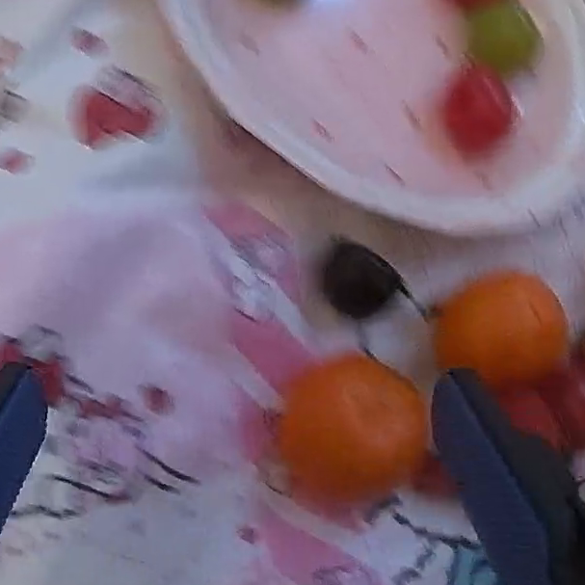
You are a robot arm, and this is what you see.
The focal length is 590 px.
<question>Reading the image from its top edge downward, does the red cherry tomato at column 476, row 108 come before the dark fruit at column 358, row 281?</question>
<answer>yes</answer>
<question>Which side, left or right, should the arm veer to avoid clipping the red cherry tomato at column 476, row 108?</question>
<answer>left</answer>
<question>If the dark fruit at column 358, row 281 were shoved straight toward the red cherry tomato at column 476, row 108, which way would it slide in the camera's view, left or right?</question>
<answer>right</answer>
